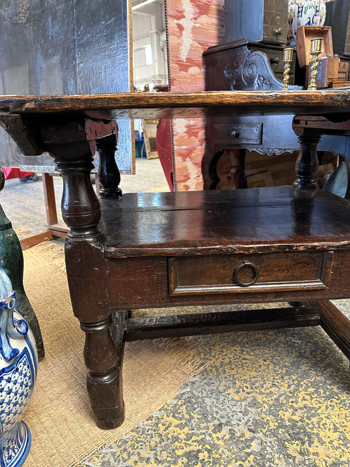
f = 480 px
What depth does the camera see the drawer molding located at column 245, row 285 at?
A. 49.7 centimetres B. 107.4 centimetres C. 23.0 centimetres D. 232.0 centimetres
B
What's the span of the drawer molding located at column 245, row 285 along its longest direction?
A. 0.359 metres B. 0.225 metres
A
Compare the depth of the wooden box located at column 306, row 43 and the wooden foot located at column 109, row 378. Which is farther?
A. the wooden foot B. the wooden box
B
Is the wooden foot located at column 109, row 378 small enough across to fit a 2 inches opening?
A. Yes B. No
B
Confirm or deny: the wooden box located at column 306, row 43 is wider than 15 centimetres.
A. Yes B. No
A
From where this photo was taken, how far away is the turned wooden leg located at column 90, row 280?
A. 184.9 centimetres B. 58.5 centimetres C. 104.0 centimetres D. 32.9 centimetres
C
